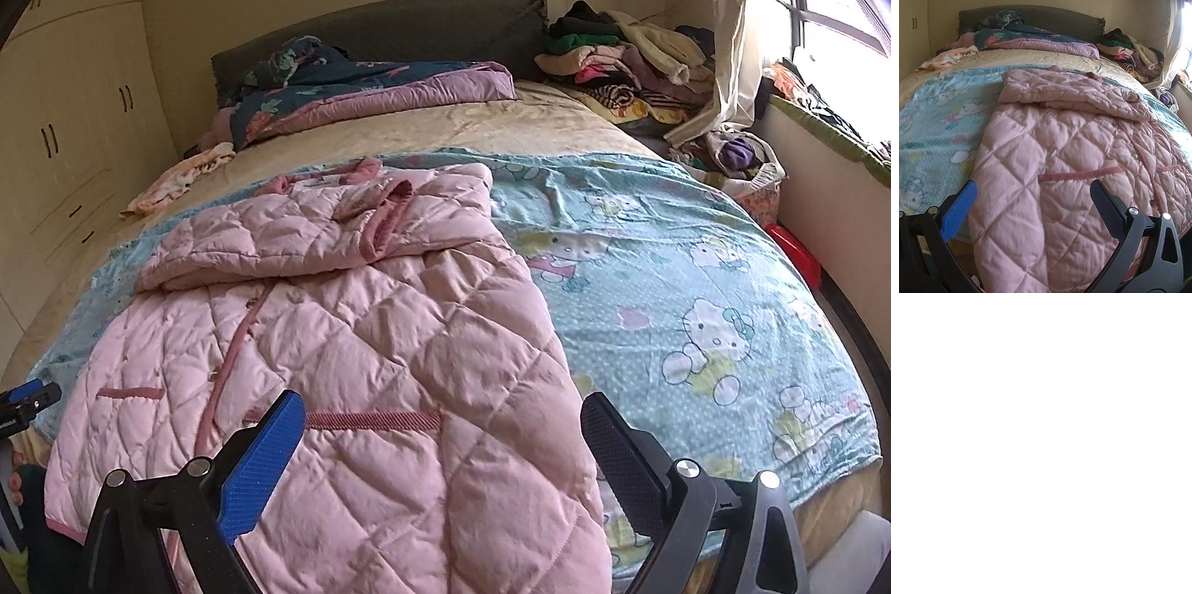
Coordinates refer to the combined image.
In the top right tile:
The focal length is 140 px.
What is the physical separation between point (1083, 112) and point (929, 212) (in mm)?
319

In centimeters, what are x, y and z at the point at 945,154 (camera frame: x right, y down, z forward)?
(-17.3, 1.4, 19.8)

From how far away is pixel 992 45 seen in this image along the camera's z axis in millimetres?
938

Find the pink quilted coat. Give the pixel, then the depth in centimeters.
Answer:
[1055, 158], 20.7 centimeters

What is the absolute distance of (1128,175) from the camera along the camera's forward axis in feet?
0.650

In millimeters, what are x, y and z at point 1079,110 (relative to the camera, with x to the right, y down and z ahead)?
(79, -82, 309)

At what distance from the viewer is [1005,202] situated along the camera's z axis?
0.146 meters

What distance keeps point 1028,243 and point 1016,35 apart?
1.395 metres

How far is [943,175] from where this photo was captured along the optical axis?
0.173 metres

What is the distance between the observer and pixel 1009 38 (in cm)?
92.4

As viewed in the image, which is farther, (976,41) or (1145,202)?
(976,41)

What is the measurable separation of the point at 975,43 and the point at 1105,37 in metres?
1.748

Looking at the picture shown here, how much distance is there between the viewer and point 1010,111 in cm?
27.2

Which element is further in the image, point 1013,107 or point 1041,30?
point 1041,30

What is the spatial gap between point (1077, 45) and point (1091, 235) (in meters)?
1.431

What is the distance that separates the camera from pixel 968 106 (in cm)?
31.3

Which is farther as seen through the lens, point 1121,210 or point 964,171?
point 964,171

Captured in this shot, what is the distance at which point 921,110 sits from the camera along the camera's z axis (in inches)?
11.32
